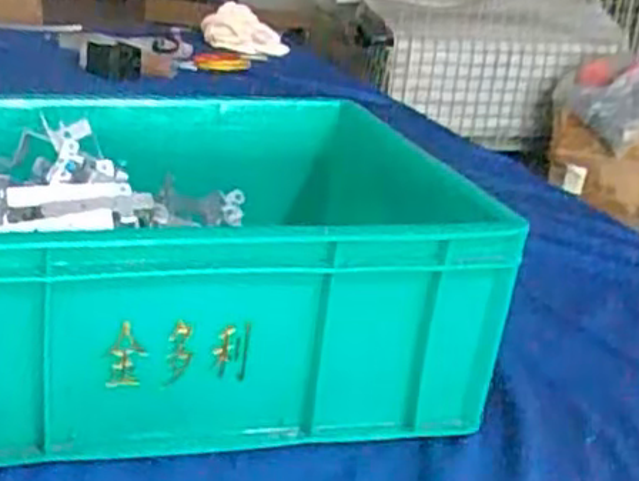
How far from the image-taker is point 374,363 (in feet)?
1.823

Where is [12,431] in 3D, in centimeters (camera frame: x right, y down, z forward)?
(-17.5, 11.0, 49.3)

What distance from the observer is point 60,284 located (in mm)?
460

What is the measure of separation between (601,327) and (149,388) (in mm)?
409

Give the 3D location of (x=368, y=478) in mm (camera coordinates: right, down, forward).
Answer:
(28, 141, 542)

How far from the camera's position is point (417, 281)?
537 millimetres

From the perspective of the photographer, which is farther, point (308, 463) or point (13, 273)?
point (308, 463)

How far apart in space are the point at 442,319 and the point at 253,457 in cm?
14.2

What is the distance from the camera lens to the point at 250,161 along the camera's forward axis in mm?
779

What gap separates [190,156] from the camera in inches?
30.34

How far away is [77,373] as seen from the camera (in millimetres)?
494

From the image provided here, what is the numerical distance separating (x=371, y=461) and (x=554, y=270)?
0.364m

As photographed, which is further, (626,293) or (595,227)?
(595,227)

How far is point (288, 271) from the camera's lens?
1.648 feet

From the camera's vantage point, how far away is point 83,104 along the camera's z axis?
0.715 metres

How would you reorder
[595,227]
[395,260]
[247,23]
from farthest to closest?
[247,23]
[595,227]
[395,260]

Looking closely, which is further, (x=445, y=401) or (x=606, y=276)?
(x=606, y=276)

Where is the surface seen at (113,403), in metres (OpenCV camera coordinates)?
(-0.119, 0.094, 0.507)

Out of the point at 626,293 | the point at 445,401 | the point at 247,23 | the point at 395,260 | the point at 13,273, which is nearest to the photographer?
the point at 13,273

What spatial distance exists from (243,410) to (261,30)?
1.326 metres

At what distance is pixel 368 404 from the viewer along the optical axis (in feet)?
1.852

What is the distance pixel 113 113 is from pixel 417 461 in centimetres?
38.1

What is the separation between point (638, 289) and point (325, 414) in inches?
15.91
